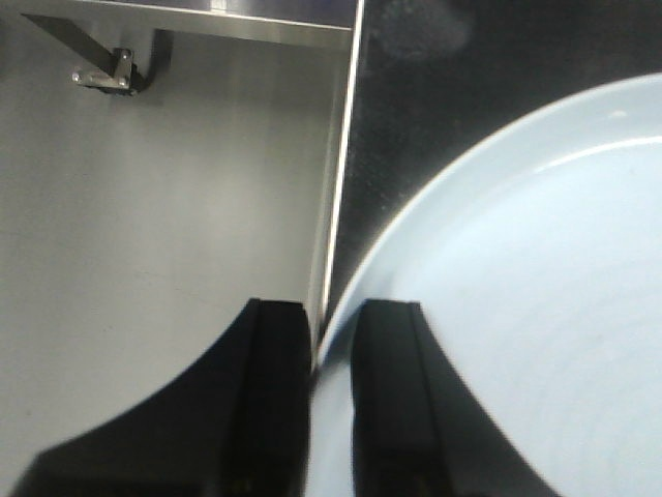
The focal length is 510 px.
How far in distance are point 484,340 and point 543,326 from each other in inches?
0.63

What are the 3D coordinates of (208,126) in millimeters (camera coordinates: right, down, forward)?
(-212, -185, 972)

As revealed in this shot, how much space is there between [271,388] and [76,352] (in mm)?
985

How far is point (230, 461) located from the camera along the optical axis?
6.9 centimetres

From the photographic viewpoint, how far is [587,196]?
5.66 inches

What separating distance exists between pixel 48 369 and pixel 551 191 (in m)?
1.019

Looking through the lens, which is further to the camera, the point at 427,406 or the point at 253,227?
the point at 253,227

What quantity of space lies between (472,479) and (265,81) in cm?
96.4

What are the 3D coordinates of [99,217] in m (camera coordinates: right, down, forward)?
(-0.414, -0.012, 0.968)

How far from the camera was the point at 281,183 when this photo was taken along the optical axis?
0.955 m

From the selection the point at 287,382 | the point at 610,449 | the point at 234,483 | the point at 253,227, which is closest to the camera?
the point at 234,483

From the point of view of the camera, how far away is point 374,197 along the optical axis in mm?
136

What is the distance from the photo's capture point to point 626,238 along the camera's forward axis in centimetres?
14.1

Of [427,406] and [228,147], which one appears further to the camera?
[228,147]

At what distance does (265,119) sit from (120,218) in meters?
0.330

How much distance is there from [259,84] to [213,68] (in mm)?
92

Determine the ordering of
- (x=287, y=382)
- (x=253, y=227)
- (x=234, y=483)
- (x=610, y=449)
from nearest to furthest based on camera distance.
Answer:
1. (x=234, y=483)
2. (x=287, y=382)
3. (x=610, y=449)
4. (x=253, y=227)

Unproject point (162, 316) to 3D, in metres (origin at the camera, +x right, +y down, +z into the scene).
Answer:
(-0.289, 0.169, 0.945)

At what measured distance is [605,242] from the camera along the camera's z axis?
0.464 feet

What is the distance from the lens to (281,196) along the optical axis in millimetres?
953

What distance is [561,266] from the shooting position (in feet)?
0.462

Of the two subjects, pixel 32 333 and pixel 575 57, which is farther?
pixel 32 333

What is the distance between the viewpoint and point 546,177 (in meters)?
0.145
